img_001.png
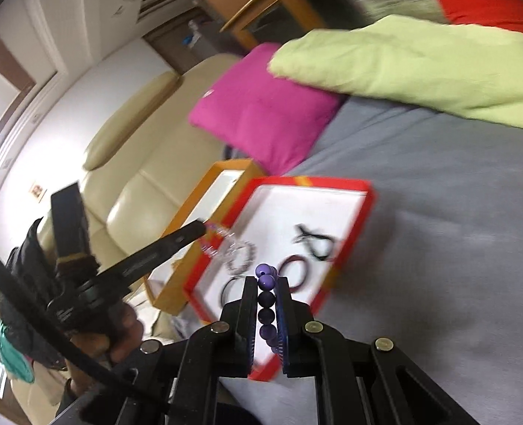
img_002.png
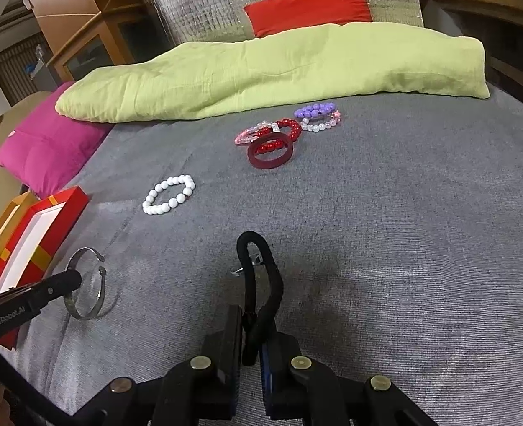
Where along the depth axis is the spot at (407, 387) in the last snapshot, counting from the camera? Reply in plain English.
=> 87 millimetres.
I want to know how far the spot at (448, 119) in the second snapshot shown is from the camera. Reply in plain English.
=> Close to 248 millimetres.
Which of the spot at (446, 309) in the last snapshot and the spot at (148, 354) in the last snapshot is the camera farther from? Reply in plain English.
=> Farther: the spot at (148, 354) in the last snapshot
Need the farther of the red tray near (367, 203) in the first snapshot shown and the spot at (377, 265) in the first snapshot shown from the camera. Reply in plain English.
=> The red tray near (367, 203) in the first snapshot shown is deeper.
